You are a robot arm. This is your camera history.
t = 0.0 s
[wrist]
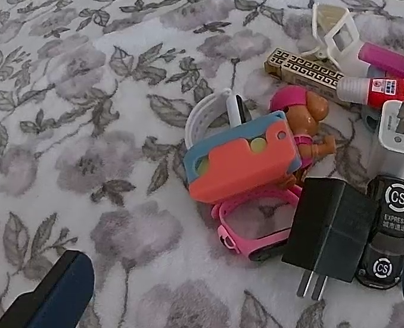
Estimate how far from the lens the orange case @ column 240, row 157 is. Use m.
0.218

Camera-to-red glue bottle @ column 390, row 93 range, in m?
0.225

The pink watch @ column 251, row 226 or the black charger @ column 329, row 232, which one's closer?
black charger

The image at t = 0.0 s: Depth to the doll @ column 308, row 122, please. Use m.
0.235

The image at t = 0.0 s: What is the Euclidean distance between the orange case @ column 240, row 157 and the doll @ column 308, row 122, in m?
0.055

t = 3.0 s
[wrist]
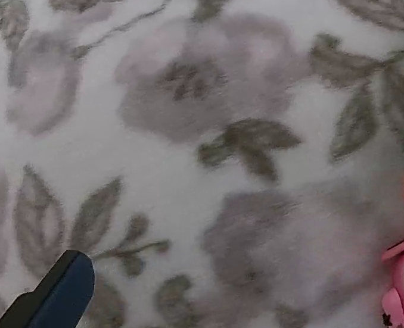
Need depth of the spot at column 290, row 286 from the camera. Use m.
0.112

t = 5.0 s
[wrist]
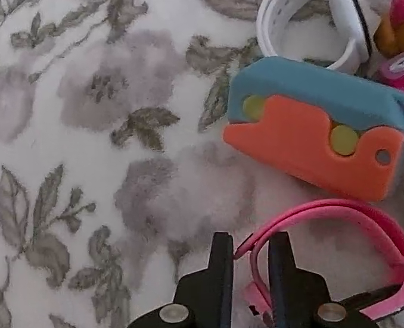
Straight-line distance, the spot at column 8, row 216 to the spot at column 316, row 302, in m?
0.177

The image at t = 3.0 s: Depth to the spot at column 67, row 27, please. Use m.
0.169

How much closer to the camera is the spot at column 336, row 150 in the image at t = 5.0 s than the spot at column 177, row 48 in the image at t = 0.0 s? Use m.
0.233

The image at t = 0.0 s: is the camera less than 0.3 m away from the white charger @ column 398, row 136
Yes

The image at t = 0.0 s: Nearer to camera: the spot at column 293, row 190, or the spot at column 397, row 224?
spot at column 397, row 224

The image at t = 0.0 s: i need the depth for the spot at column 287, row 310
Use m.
0.201

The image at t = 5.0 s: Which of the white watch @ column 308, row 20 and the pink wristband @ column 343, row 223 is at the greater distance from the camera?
white watch

